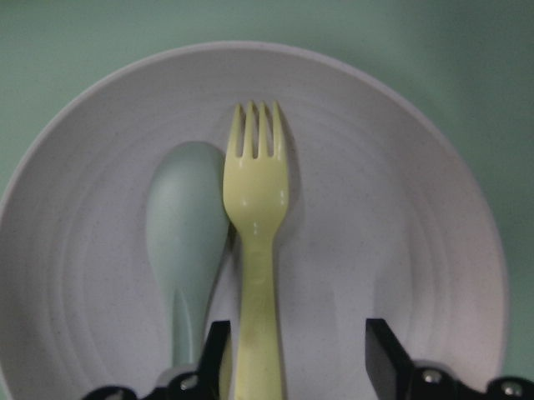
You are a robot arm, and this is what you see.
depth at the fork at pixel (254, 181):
15 cm
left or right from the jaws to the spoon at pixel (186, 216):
left
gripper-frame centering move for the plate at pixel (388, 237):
right by 4 cm, then up by 4 cm
